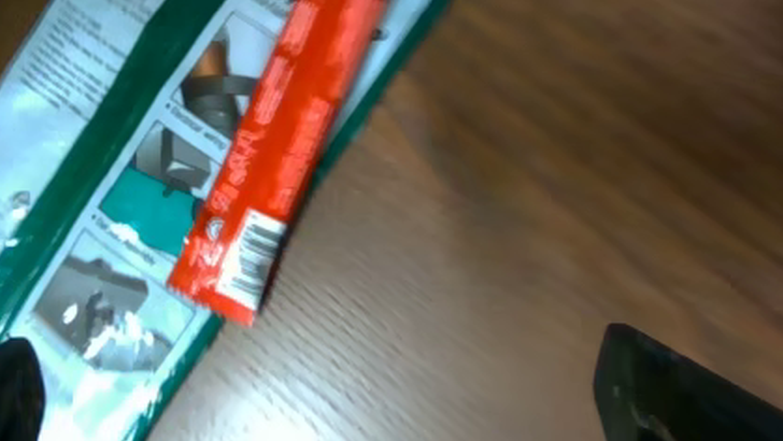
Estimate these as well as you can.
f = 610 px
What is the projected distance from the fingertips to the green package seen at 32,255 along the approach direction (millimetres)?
118 mm
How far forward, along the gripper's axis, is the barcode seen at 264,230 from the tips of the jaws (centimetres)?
10.5 cm
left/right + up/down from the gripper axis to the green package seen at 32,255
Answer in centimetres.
Left by 10.3 cm, then down by 5.3 cm
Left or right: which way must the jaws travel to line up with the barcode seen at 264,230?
Left
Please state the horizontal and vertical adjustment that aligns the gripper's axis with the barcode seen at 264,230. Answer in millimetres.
Left by 15 mm, then down by 34 mm
